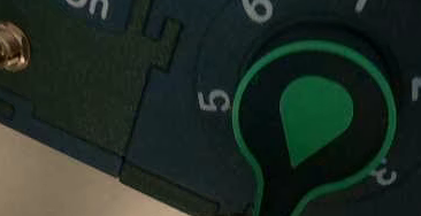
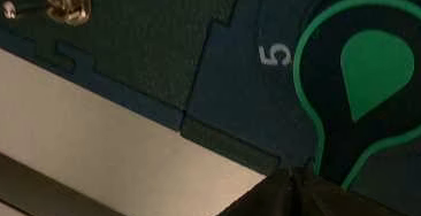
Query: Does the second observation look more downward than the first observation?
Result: yes
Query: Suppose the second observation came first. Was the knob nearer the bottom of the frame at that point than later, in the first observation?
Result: no
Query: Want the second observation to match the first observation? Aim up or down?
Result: up
